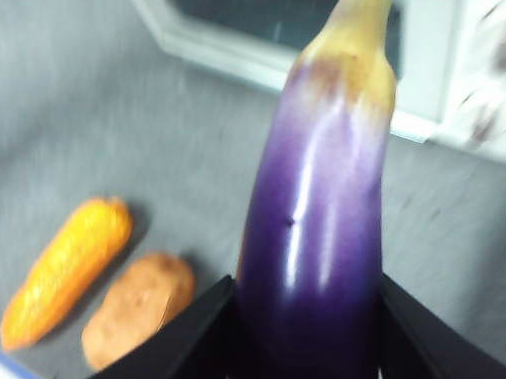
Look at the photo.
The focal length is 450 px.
<question>Do you know how wide the corn cob is? (Unit: inches)</question>
<answer>1.8 in.</answer>
<question>Estimate the camera's range to the worktop. (Unit: inches)</question>
<answer>13.5 in.</answer>
<question>What's the depth of the corn cob in this frame? (Unit: inches)</question>
<answer>14.4 in.</answer>
<question>The eggplant or the oven, which one's closer?</question>
<answer>The eggplant.</answer>
